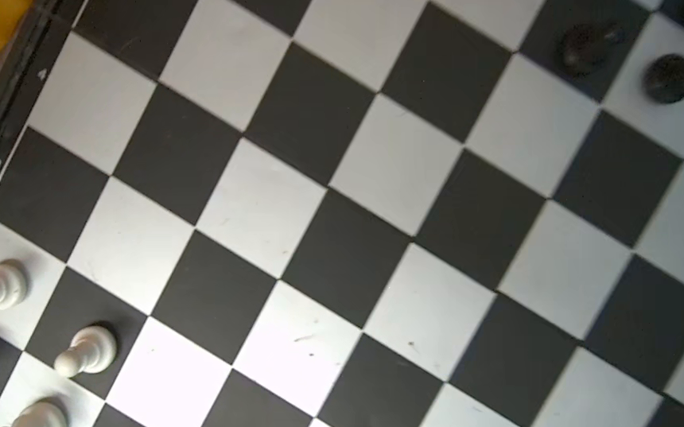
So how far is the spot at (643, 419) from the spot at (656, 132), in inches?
Approximately 3.9 in.
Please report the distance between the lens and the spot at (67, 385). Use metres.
I'd say 0.199 m.
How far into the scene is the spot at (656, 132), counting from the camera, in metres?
0.195 m or so.
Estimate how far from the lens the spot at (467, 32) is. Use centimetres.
It's about 19.4 cm away.
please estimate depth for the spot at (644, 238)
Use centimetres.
That's 19.6 cm.
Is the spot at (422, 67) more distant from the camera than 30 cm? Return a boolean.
False
